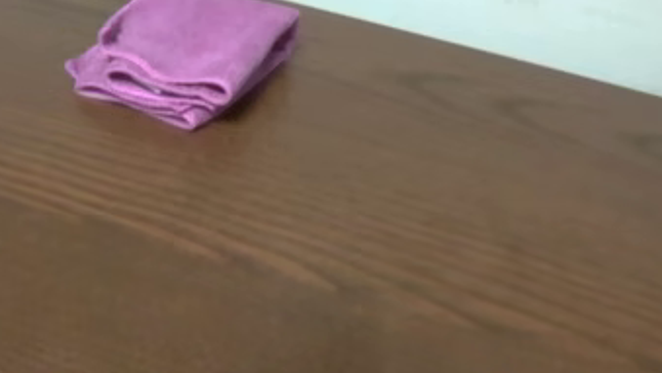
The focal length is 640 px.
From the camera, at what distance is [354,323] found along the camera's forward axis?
1.043 ft

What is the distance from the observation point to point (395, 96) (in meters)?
0.510

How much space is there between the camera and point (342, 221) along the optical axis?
14.92 inches

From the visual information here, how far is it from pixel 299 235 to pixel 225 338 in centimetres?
8.4

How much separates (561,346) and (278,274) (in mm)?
154

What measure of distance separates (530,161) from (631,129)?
0.131 m

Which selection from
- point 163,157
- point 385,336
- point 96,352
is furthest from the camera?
point 163,157

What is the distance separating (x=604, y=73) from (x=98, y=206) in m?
0.492

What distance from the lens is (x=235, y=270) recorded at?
33.5 cm

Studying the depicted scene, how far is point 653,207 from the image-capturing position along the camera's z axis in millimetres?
440

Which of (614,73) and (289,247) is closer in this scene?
(289,247)

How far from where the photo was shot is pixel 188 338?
297 mm

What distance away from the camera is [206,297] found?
1.043 feet

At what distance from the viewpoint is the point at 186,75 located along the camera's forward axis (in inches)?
16.61

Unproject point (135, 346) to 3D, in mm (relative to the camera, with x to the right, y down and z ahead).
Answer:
(-88, 72, 289)

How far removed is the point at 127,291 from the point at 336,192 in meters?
0.143

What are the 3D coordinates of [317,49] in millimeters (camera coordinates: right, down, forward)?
(-11, -119, 556)

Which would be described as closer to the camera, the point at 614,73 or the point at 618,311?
the point at 618,311

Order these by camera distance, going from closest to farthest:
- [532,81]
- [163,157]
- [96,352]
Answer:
[96,352] < [163,157] < [532,81]

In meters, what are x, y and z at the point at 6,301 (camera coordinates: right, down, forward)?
(-0.149, 0.053, 0.300)

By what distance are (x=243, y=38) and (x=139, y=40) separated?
7.0 centimetres

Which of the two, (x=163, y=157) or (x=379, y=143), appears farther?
(x=379, y=143)

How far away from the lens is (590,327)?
1.109ft
